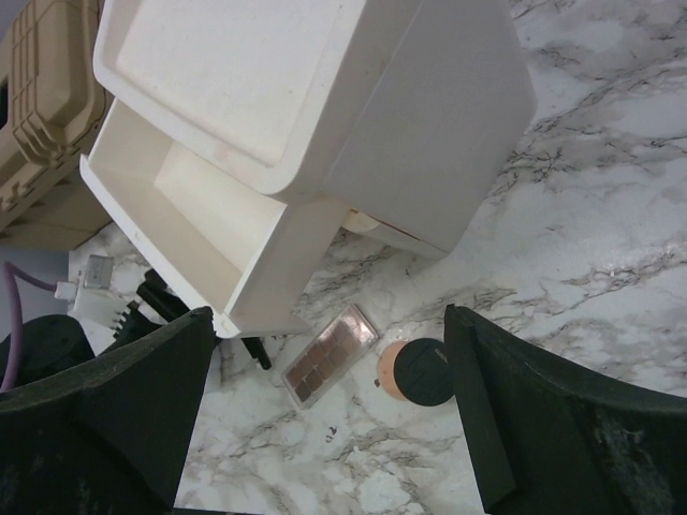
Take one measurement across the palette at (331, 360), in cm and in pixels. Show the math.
Actual size ~ 5.4 cm
Endpoints: (312, 341), (344, 373)
Apparent size = sqrt((344 - 312)**2 + (373 - 341)**2) = 45 px
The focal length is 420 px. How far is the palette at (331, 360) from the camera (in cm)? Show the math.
Depth = focal length * actual size / apparent size = 420 * 5.4 / 45 = 50.4 cm
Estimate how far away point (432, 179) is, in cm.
32.1
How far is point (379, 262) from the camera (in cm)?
47.0
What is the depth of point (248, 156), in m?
0.24
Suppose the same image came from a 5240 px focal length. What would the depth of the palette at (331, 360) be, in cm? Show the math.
Depth = focal length * actual size / apparent size = 5240 * 5.4 / 45 = 628.8 cm
